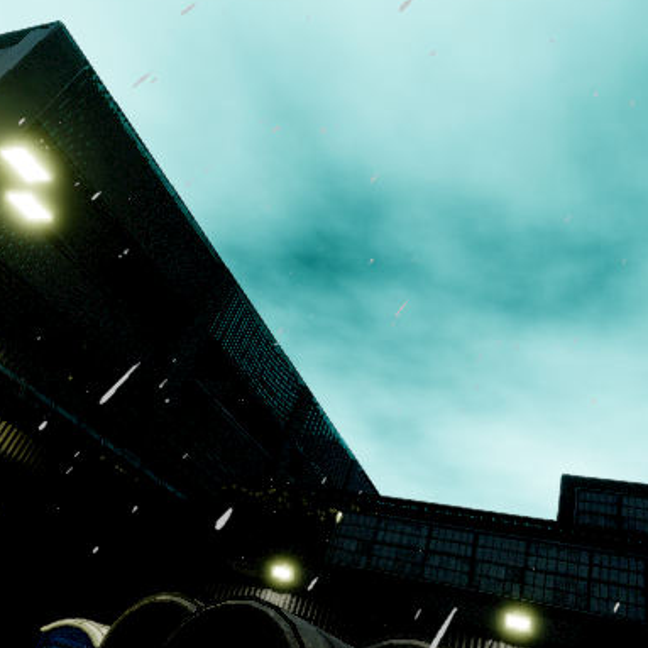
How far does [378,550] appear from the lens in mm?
13356

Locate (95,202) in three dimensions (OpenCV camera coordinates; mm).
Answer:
(-6061, -3140, 16128)

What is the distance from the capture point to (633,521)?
557 inches

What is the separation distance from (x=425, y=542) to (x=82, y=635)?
7785 mm

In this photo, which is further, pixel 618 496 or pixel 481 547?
pixel 618 496

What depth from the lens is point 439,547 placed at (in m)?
12.8

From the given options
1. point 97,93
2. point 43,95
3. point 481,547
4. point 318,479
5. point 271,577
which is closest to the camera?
point 481,547

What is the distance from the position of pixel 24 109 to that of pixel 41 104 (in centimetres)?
51

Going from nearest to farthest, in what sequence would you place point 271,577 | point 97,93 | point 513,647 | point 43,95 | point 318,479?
point 513,647, point 271,577, point 43,95, point 97,93, point 318,479

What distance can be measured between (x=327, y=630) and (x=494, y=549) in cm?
455

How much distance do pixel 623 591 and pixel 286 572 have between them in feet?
26.7

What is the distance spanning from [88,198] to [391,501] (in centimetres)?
1155

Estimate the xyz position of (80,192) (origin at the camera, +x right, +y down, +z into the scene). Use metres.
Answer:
(-6.32, -3.33, 15.84)

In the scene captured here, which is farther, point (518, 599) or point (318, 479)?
point (318, 479)

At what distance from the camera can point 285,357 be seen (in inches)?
967

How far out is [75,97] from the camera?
1572cm

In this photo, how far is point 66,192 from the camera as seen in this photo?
1552 centimetres

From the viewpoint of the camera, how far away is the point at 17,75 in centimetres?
1413

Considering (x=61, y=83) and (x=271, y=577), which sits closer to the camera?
(x=271, y=577)

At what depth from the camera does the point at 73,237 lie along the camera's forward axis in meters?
15.6

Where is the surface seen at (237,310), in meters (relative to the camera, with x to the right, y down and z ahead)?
(-3.19, -0.35, 21.76)

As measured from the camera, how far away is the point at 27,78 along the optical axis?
14.3 metres

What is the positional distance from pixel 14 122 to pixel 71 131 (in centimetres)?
173
